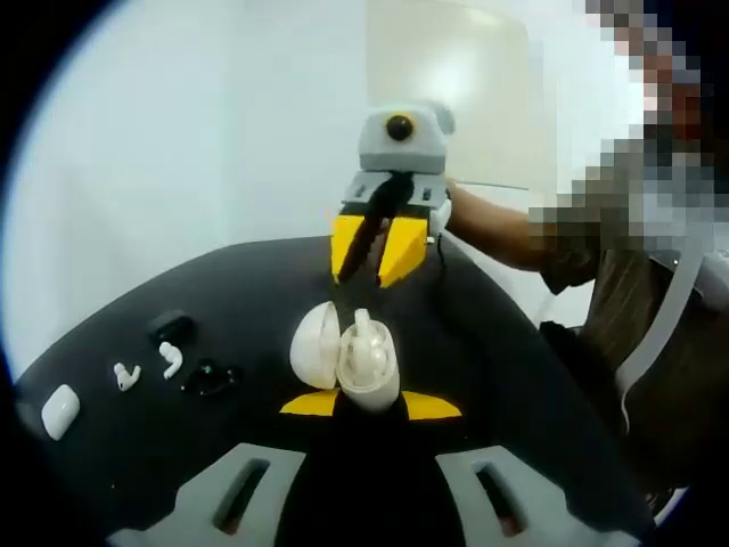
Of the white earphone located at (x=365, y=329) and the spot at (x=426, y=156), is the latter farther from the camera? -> Yes.
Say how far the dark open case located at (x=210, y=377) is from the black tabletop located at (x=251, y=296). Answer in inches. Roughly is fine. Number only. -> 6
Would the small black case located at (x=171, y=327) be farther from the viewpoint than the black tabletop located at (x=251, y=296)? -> No.
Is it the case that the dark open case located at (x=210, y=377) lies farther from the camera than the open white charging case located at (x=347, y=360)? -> Yes.
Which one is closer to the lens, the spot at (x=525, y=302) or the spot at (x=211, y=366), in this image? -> spot at (x=211, y=366)
